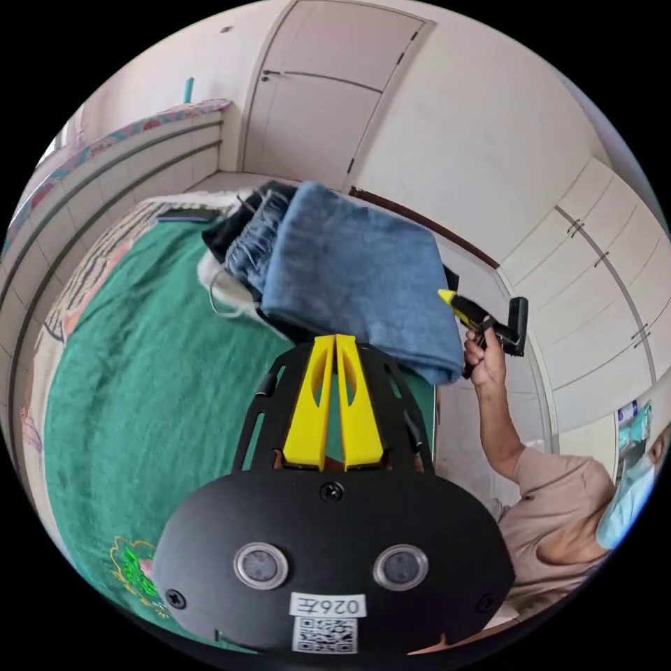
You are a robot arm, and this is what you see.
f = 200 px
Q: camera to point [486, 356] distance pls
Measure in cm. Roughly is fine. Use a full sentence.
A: The distance between the lens and point [486, 356] is 25 cm.
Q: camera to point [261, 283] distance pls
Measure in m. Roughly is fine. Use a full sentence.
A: The camera sees point [261, 283] at a depth of 0.26 m.
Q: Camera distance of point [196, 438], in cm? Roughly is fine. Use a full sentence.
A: From the viewpoint of this photo, point [196, 438] is 20 cm away.
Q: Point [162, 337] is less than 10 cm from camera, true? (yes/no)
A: no
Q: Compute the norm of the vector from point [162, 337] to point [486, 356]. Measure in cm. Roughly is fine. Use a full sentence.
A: The 3D distance between point [162, 337] and point [486, 356] comes to 51 cm.
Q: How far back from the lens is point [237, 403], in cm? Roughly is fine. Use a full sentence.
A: Point [237, 403] is at a depth of 25 cm.
